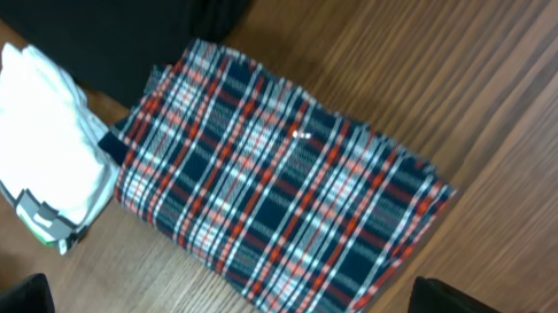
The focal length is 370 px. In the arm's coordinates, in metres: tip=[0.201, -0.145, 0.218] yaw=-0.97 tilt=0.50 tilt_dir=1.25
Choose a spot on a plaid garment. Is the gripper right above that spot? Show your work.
Plaid garment: at (283, 192)
Going straight down, the gripper lands at: (322, 194)
Error right in the picture ≈ -0.029 m
Error up in the picture ≈ 0.000 m
Picture right, in the arm's axes = (cos(yaw), sin(yaw)) = (cos(-0.97), sin(-0.97)) = (0.565, -0.825)
Picture up, in the arm's axes = (-sin(yaw), cos(yaw)) = (0.825, 0.565)
Move = error right · picture right + error up · picture up = -0.029 · (0.565, -0.825) + 0.000 · (0.825, 0.565) = (-0.016, 0.024) m
Goal = tip + move = (0.201, -0.145) + (-0.016, 0.024) = (0.185, -0.121) m
Length of the move = √((-0.016)² + 0.024²) = 0.029 m
Lined up (within 0.02 m)? 0.029 ≥ 0.02, so no
